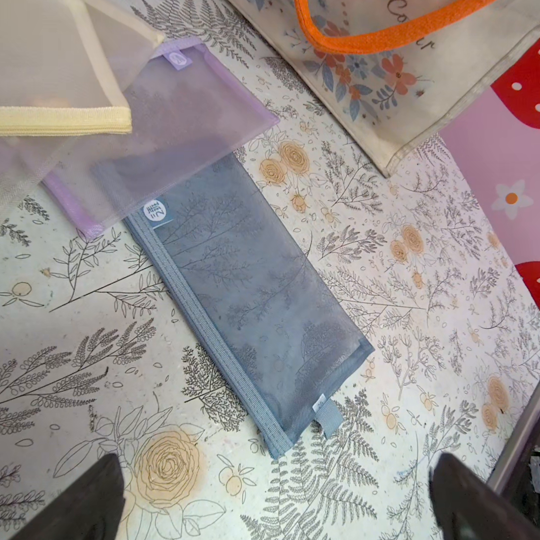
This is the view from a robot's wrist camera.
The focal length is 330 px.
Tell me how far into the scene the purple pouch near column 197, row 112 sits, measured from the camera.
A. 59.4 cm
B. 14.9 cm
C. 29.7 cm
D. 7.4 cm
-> C
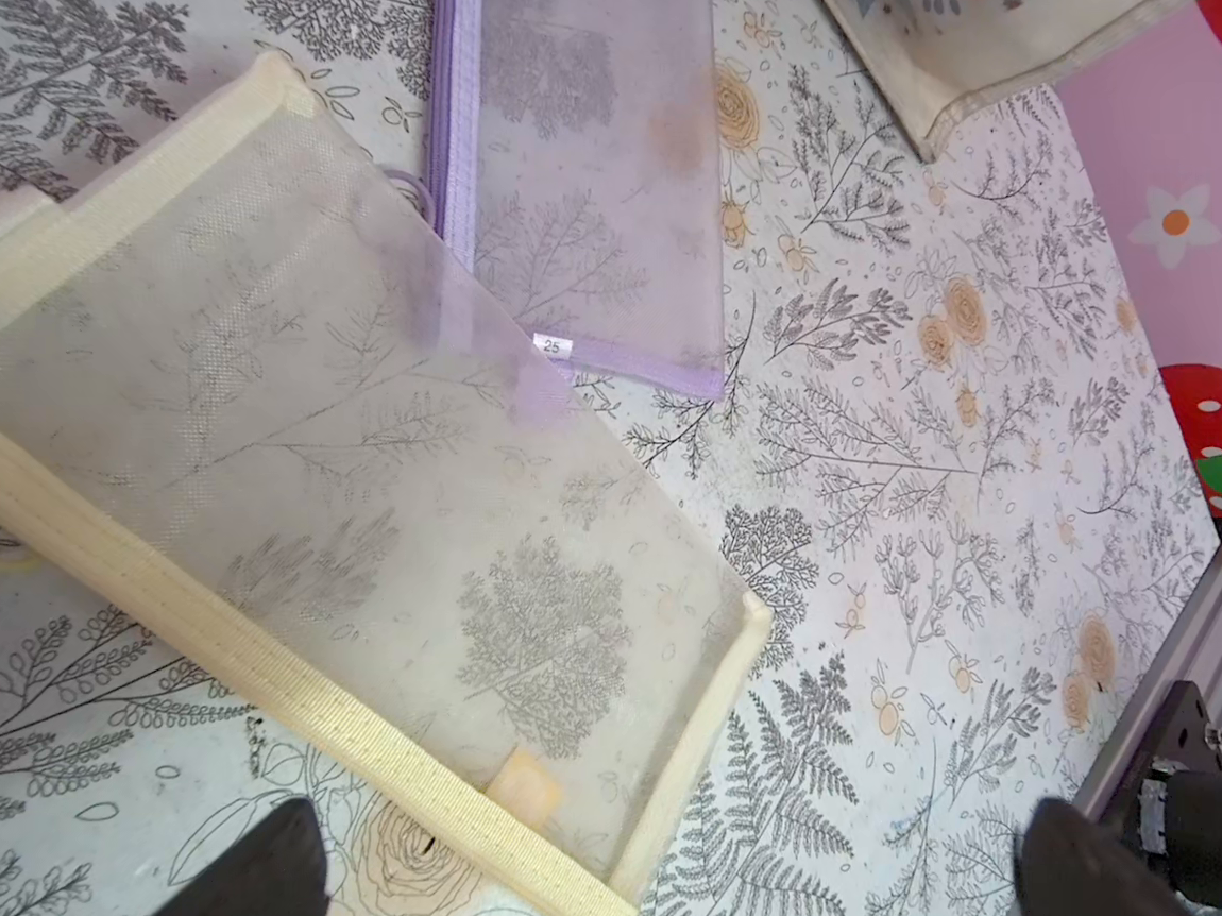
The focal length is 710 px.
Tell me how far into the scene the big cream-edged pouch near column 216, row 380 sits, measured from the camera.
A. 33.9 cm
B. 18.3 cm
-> B
